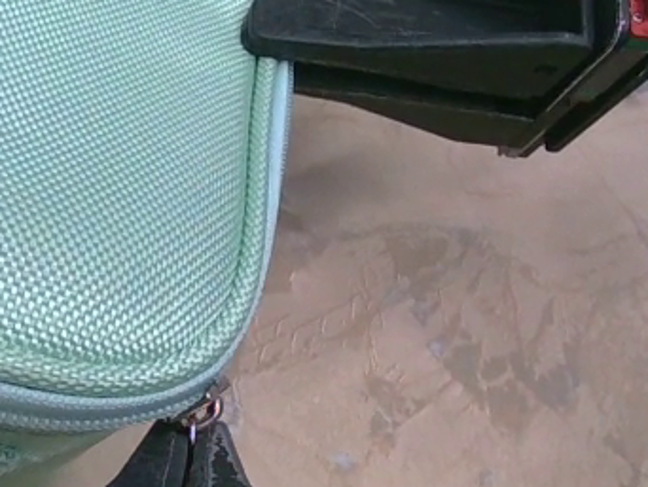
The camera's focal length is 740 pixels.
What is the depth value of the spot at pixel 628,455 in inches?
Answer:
13.6
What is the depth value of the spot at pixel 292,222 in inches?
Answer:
11.4
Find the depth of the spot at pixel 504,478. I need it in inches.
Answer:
11.3
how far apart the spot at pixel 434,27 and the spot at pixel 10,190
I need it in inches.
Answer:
4.6
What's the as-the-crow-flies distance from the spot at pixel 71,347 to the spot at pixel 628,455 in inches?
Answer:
12.0
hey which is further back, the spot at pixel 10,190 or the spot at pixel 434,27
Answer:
spot at pixel 434,27
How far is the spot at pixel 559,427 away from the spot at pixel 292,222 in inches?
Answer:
5.8
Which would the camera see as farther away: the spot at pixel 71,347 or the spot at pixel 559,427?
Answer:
spot at pixel 559,427
